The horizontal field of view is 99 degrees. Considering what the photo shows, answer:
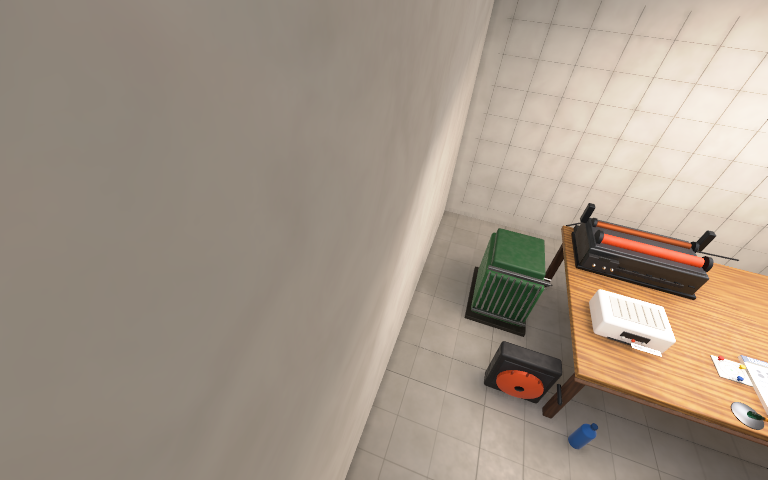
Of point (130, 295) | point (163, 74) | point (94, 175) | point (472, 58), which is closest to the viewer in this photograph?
point (94, 175)

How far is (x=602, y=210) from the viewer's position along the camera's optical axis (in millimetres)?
3744

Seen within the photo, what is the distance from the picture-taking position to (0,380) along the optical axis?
0.22 metres

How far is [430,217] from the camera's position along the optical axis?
9.198 feet

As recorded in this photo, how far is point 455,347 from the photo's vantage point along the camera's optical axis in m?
2.90

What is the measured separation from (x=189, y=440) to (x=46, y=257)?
12.89 inches

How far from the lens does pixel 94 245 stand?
0.828 feet

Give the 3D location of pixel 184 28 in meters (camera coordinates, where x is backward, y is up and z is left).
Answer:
(-0.273, 0.174, 0.164)

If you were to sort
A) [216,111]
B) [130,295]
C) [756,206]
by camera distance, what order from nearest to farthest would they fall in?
[130,295] → [216,111] → [756,206]

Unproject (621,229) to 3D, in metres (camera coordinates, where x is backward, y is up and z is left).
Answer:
(-2.721, 0.086, -1.943)

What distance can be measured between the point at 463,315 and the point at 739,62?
9.953 ft

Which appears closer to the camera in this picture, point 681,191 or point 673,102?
point 673,102

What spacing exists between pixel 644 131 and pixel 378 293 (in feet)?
10.76

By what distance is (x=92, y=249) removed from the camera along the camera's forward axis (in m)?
0.25

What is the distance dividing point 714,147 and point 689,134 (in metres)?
0.26

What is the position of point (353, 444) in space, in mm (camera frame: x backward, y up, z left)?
(-2057, -1265, 189)

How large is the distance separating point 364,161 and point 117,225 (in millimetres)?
582

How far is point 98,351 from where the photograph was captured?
279 mm

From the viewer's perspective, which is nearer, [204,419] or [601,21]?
[204,419]

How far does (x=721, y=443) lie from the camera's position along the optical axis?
245.9 cm

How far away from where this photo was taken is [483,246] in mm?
3946

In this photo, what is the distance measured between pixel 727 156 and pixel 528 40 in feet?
6.97

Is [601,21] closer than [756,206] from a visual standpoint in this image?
Yes
